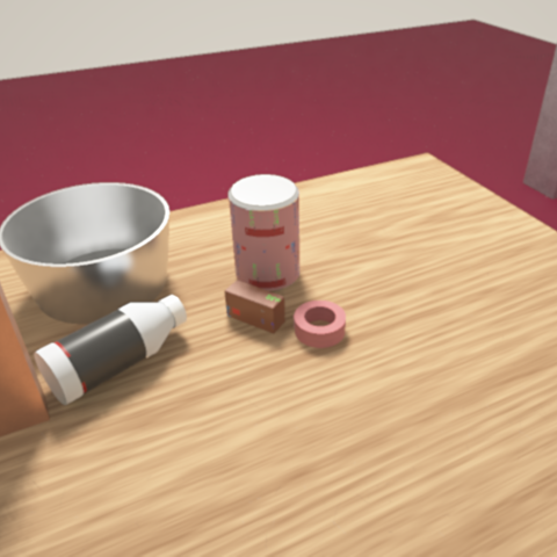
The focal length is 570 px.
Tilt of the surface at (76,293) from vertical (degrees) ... 10 degrees
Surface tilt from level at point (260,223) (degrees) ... 90 degrees
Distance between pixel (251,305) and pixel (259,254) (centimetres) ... 6 centimetres
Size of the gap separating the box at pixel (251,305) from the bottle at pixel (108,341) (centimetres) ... 5 centimetres
